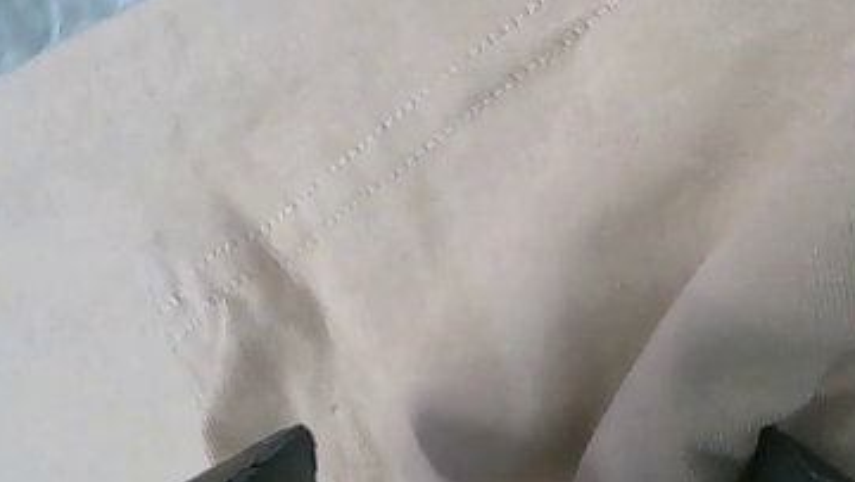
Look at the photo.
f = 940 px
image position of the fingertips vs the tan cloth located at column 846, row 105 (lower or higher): lower
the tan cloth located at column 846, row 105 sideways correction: 4.2 centimeters right
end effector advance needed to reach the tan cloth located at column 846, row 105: 2.0 centimeters
